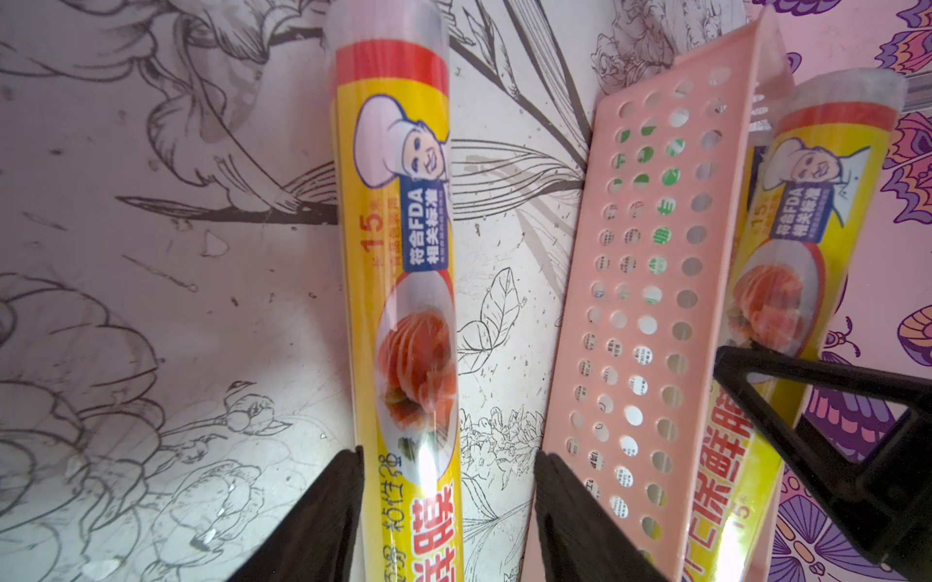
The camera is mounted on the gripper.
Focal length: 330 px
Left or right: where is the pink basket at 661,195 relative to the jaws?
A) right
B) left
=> A
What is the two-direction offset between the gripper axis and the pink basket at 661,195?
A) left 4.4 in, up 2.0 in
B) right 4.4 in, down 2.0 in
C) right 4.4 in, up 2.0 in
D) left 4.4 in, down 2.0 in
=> C
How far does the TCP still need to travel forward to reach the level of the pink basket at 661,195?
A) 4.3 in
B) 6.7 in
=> A
